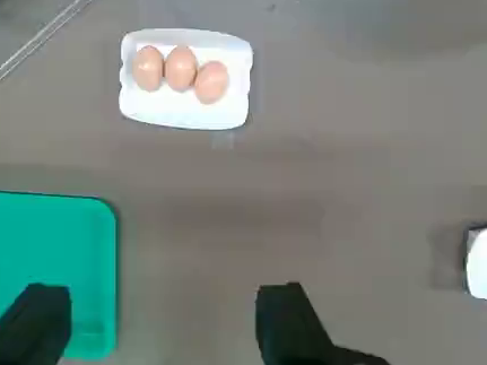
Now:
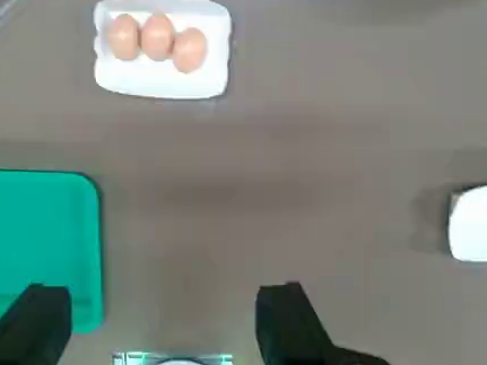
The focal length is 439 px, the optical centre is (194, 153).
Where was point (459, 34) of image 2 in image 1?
[476, 73]
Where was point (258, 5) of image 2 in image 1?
[279, 40]
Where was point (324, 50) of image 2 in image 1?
[343, 85]
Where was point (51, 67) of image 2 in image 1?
[76, 95]
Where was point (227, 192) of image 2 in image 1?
[244, 222]
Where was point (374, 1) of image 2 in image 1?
[392, 40]
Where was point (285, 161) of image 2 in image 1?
[302, 192]
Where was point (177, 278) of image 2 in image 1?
[191, 307]
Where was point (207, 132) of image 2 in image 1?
[226, 162]
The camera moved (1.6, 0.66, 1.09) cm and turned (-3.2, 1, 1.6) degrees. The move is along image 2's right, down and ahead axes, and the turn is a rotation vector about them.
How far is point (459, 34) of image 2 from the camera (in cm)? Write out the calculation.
In image 1: (476, 73)
Lens distortion: small
With the camera's turn undone = (476, 73) rotated by (3.2, -1, -1.6) degrees = (466, 41)
Parallax in x = 466 - 459 = 7 px, too small to triangulate
Depth ≈ 56.9 cm
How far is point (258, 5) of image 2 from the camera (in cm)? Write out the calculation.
In image 1: (279, 40)
Lens distortion: small
With the camera's turn undone = (279, 40) rotated by (3.2, -1, -1.6) degrees = (269, 12)
Parallax in x = 269 - 258 = 11 px
Pixels from centre = 269 - 194 = 75 px
Depth = (focal length · move right - pixels from centre · move ahead) / parallax = (439 · 1.6 - 75 · 1.09) / 11 = (702.4 - 81.75) / 11 = 620.65 / 11 = 56.4 cm
